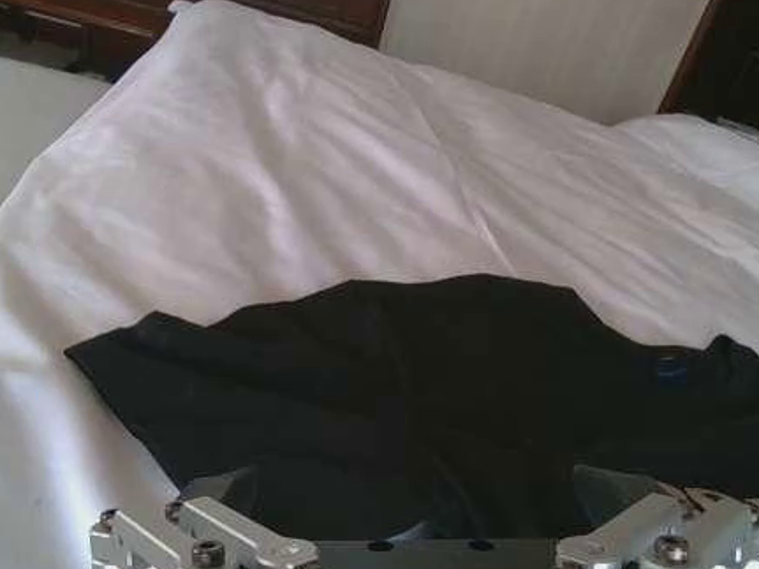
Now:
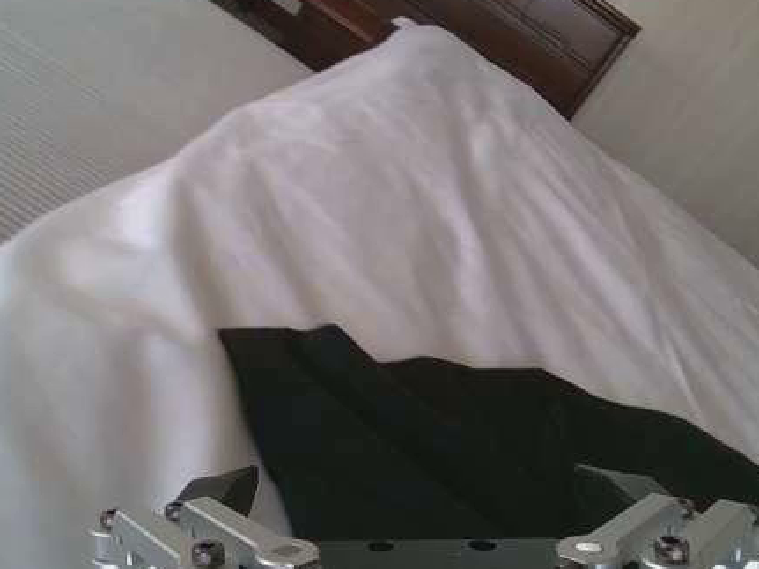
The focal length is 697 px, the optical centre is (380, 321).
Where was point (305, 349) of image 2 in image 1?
[138, 338]
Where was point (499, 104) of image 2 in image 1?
[288, 56]
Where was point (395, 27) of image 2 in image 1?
[172, 13]
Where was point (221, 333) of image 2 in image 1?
[65, 352]
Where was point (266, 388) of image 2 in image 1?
[114, 377]
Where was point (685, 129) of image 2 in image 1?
[489, 3]
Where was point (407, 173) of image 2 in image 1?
[205, 158]
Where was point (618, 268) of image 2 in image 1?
[423, 167]
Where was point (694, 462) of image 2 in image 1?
[501, 303]
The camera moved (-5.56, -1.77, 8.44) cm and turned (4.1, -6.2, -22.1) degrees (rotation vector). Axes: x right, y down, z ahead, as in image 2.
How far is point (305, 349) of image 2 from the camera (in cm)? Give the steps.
Match in image 1: (138, 338)
Lens distortion: small
Corrected for the turn = (138, 338) rotated by (-4.1, 6.2, 22.1) degrees = (220, 310)
Parallax in x = 220 − 305 = -85 px
Pixels from centre = 220 − 380 = -160 px
Depth = (focal length × move right − pixels from centre × move ahead) / parallax = (697 × (-5.56) − (-160) × 8.44) / (-85) = (-3875.32 − (-1350.4)) / (-85) = -2524.92 / (-85) = 29.7 cm
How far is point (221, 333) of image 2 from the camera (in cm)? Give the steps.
Match in image 1: (65, 352)
Lens distortion: small
Corrected for the turn = (65, 352) rotated by (-4.1, 6.2, 22.1) degrees = (152, 297)
Parallax in x = 152 − 221 = -69 px
Pixels from centre = 152 − 380 = -228 px
Depth = (focal length × move right − pixels from centre × move ahead) / parallax = (697 × (-5.56) − (-228) × 8.44) / (-69) = (-3875.32 − (-1924.32)) / (-69) = -1951 / (-69) = 28.3 cm
